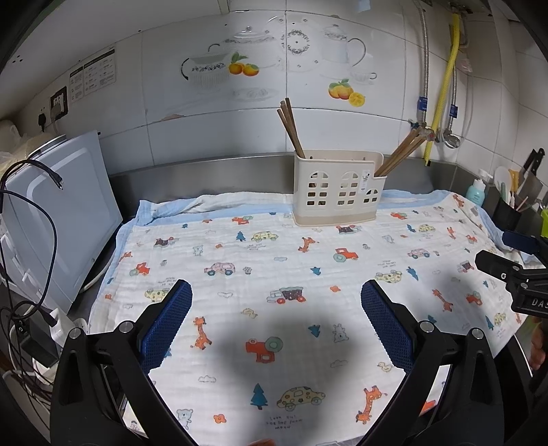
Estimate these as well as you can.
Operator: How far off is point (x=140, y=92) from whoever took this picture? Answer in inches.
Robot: 13.5 inches
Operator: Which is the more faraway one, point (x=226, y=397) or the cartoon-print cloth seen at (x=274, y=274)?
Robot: The cartoon-print cloth seen at (x=274, y=274)
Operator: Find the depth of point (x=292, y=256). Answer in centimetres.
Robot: 35.8 centimetres
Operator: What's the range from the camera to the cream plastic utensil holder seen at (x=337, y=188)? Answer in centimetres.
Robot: 38.5 centimetres
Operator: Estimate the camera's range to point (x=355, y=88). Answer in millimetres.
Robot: 412 millimetres
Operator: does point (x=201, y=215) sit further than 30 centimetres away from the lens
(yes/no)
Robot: Yes
